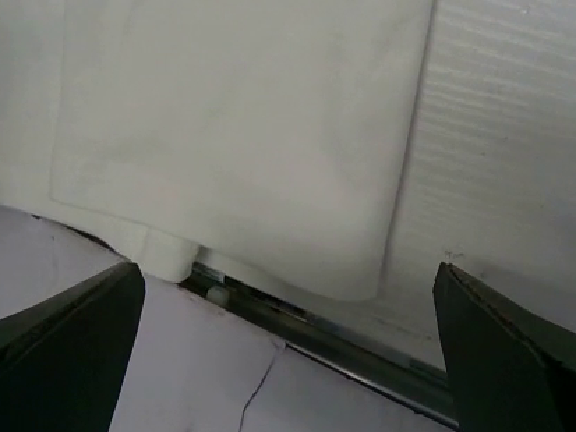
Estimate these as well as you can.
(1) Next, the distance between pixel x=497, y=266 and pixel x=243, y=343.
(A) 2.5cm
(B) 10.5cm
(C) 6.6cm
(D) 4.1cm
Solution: (B) 10.5cm
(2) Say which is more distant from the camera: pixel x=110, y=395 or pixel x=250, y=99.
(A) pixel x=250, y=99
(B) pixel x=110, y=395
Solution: (A) pixel x=250, y=99
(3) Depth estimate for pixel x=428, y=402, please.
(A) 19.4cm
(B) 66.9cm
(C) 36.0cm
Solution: (A) 19.4cm
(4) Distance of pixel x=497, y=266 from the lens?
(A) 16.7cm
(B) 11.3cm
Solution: (A) 16.7cm
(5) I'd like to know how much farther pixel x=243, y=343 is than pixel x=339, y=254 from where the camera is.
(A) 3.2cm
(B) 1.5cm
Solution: (A) 3.2cm
